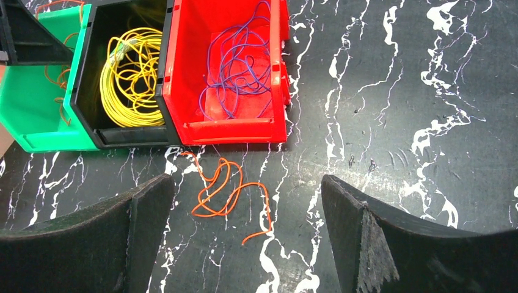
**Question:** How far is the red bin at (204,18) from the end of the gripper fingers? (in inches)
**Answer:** 10.6

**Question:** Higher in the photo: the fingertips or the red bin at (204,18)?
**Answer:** the red bin at (204,18)

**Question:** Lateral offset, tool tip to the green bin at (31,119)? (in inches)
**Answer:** left by 12.0

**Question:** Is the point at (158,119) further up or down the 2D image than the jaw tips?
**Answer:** up

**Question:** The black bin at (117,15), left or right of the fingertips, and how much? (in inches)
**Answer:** left by 6.7

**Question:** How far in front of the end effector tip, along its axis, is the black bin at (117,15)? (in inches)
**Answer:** 10.5

